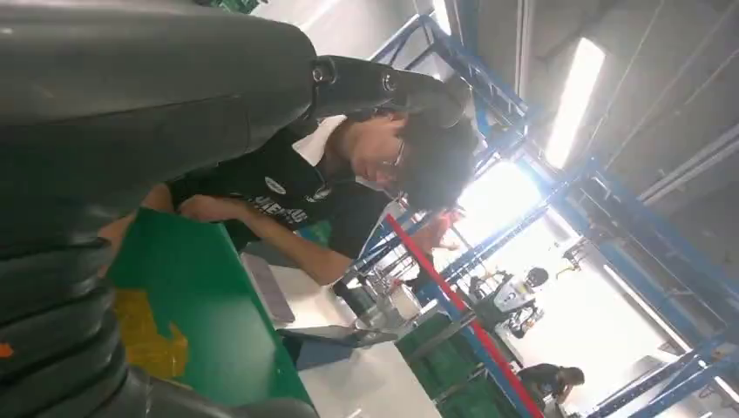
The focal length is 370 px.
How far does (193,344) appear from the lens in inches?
17.54

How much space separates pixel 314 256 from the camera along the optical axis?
0.89 metres

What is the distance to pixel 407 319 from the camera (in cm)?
89.5
